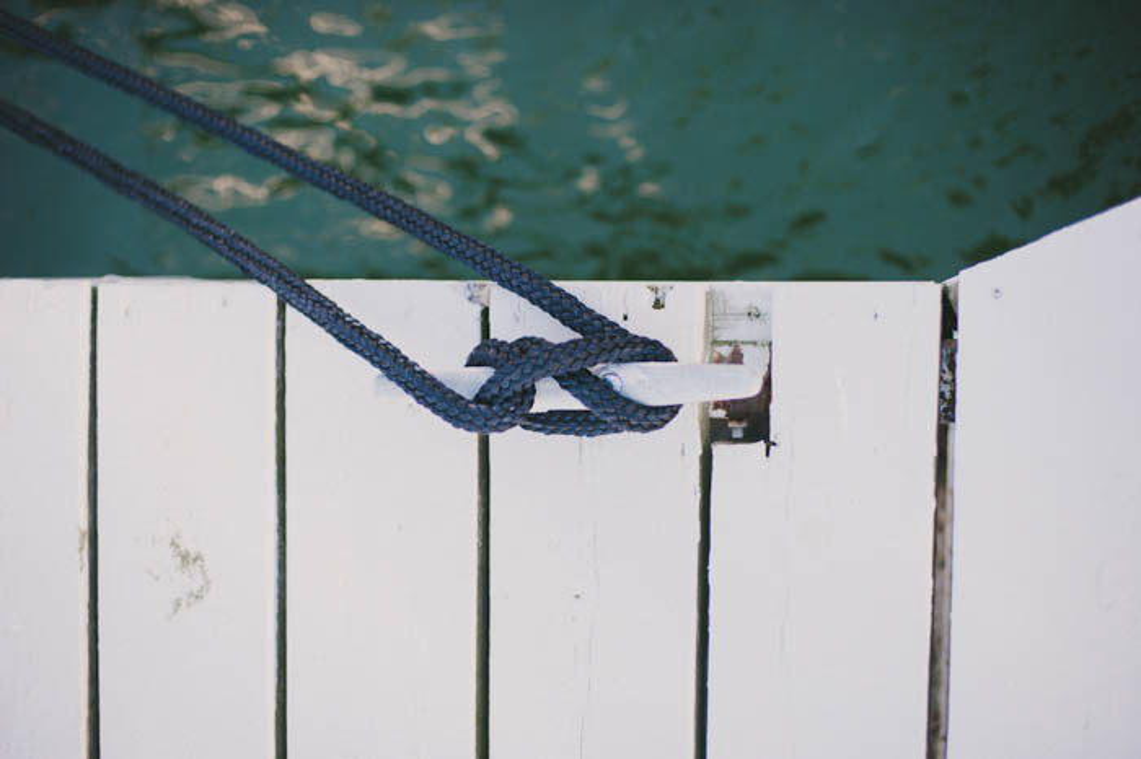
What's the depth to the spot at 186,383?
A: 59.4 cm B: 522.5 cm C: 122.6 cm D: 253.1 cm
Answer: A
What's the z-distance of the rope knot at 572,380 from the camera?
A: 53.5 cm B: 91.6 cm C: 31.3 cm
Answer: A
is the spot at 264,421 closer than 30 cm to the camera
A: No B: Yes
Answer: A
